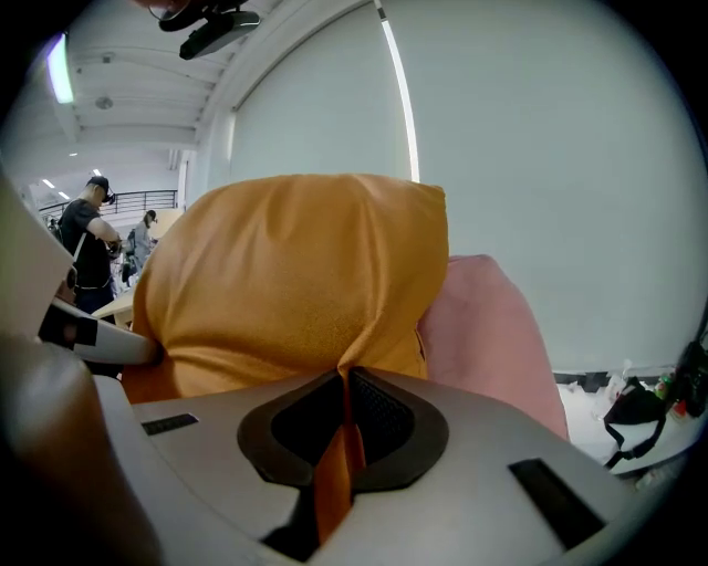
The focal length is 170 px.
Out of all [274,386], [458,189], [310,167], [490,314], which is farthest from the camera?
[310,167]

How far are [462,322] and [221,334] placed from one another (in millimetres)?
243

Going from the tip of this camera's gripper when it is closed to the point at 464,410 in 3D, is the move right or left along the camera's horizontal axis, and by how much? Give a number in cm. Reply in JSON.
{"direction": "right", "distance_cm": 5.2}

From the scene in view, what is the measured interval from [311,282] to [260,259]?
0.048 metres

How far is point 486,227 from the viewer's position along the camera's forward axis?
1.330 ft

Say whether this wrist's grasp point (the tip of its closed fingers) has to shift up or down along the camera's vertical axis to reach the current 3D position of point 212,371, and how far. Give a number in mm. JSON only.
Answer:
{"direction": "down", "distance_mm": 20}

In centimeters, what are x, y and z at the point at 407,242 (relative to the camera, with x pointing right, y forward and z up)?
(4.0, 12.0, 3.0)

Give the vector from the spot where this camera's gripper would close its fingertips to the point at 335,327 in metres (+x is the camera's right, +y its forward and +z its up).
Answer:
(-0.005, 0.001, 0.023)

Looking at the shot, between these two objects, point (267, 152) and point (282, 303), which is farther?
point (267, 152)

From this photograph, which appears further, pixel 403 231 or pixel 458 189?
pixel 458 189

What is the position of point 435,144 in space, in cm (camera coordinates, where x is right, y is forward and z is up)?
(26.4, 41.7, 44.7)

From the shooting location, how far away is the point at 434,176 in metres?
0.449

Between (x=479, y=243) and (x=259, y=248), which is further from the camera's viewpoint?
(x=479, y=243)

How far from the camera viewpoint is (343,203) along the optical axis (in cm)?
12.9

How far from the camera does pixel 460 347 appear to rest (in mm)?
162

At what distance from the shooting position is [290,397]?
64 mm

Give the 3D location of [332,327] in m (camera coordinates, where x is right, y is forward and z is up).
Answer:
(-0.014, 0.108, -0.030)

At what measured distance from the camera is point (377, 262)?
0.376 ft

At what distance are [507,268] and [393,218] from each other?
0.506m

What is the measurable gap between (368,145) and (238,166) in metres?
1.297

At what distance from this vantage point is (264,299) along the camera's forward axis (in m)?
0.114

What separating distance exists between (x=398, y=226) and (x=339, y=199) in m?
0.054

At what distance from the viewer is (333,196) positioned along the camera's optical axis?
0.432 feet

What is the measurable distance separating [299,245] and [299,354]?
7.8cm

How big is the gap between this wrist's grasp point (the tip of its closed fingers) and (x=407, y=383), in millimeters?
45

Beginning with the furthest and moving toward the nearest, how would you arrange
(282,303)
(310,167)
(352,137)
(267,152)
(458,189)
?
(267,152), (310,167), (352,137), (458,189), (282,303)

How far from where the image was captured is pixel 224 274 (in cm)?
12.0
